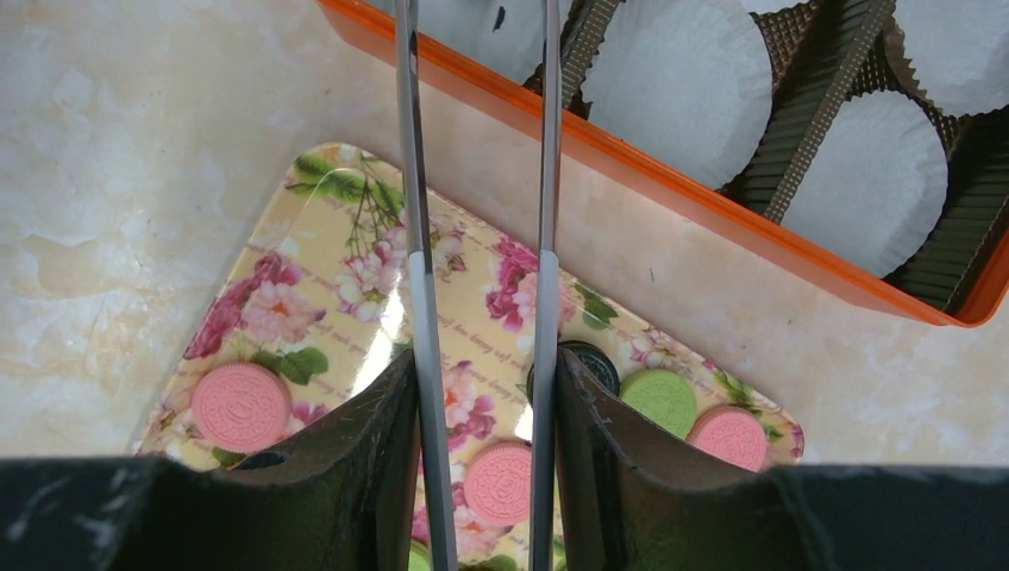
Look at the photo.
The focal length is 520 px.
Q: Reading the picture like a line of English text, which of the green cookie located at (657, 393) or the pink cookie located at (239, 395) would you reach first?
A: the pink cookie
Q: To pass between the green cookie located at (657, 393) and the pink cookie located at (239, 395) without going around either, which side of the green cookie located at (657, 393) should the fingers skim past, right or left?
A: left
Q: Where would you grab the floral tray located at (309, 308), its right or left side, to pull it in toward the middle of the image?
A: right
